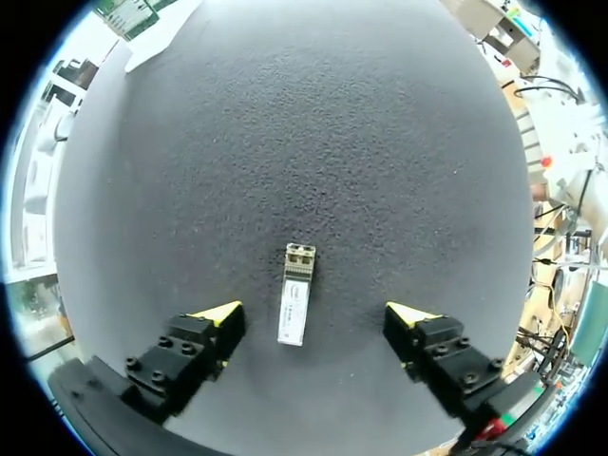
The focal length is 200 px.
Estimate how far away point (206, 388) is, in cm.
10.4
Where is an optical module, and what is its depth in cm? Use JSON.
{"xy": [296, 306], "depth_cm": 9.4}
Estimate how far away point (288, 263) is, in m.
0.093
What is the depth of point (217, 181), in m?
0.103
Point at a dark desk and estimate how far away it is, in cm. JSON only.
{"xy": [313, 142], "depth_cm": 10.3}
